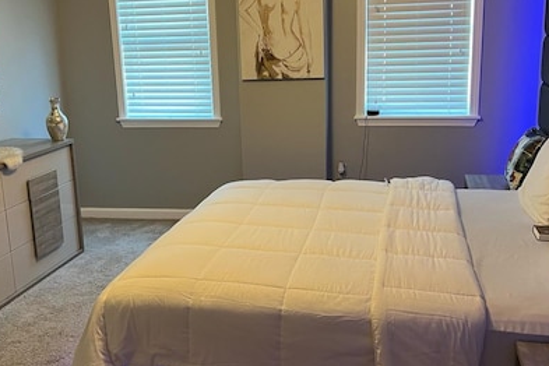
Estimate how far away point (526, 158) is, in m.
3.795
